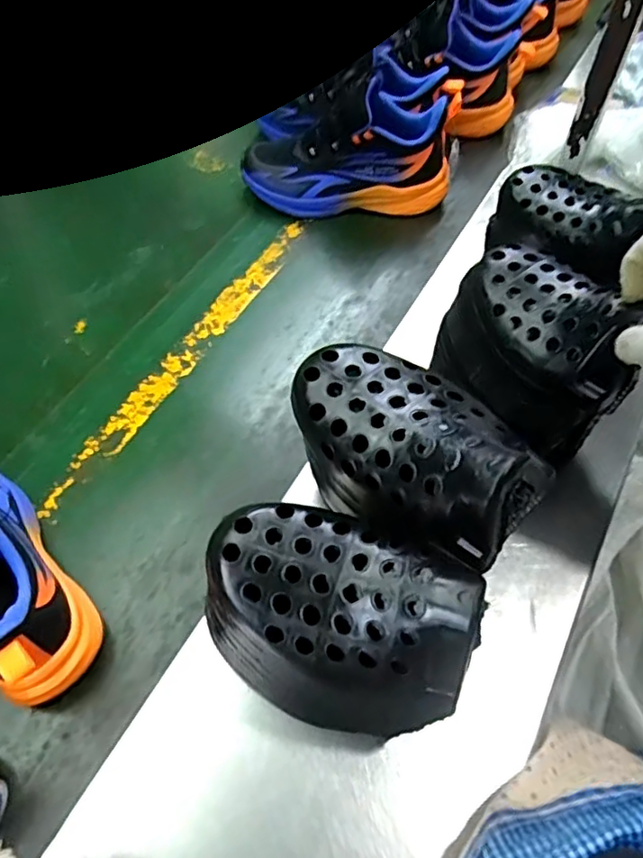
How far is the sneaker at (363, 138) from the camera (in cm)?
69.5
